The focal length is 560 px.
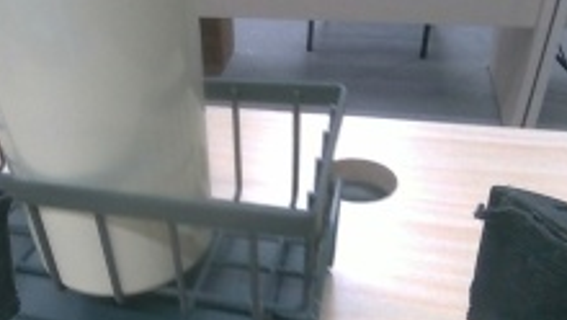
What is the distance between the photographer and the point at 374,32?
2.474 metres

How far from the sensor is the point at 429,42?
2.363 meters

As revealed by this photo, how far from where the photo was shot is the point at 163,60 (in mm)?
175

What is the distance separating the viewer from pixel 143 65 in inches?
6.69

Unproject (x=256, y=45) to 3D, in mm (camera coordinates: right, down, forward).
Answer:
(-122, -483, 2387)

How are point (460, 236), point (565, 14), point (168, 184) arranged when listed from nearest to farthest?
point (168, 184) < point (460, 236) < point (565, 14)

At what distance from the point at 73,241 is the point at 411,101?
1.827m

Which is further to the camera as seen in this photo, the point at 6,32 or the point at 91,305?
the point at 91,305

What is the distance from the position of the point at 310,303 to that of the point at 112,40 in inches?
4.77

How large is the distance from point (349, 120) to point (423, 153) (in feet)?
0.212

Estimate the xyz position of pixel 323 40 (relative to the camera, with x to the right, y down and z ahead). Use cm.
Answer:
(15.4, -49.9, 241.0)

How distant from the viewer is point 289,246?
0.854 ft

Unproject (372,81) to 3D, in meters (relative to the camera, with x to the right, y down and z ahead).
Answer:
(0.303, -0.278, 2.074)

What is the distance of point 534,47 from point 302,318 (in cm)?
151.6

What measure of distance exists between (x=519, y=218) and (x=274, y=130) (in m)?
0.337

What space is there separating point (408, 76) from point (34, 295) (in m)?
1.980

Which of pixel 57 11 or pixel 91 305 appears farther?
pixel 91 305

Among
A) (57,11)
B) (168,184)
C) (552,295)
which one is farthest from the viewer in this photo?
(168,184)

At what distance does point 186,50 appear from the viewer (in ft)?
0.607

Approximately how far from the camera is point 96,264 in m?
0.202

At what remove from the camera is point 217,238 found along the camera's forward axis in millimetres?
266

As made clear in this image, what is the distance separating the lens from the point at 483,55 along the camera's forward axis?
2263mm

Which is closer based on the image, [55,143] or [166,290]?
[55,143]
